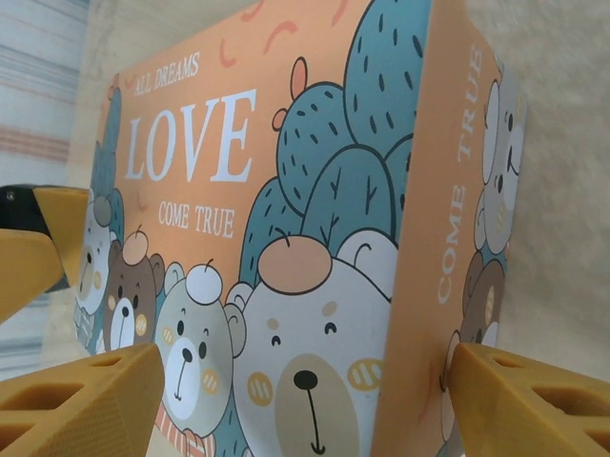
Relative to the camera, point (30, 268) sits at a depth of 111 millimeters.
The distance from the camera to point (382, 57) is 68 millimeters.
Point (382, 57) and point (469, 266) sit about 53 millimeters from each other.
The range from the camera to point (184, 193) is 113 millimeters.
